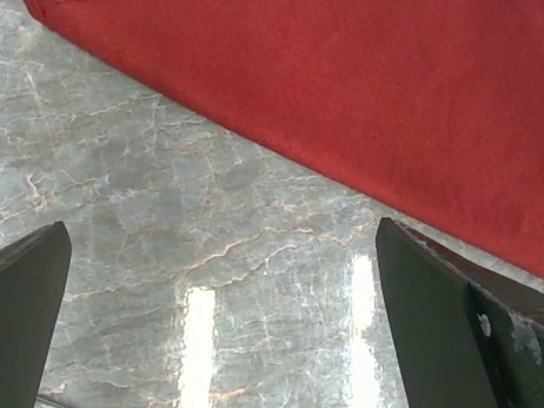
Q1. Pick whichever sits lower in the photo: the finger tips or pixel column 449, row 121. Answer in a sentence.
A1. The finger tips are lower in the photo.

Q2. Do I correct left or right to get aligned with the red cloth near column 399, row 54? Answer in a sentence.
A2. In this image, the red cloth sits on the gripper's right.

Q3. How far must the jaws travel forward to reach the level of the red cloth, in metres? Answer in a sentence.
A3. The along-axis distance from the fingertips to the red cloth works out to 0.278 meters.

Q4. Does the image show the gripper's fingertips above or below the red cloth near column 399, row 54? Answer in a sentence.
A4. The gripper's fingertips appear below the red cloth near column 399, row 54 in the image.

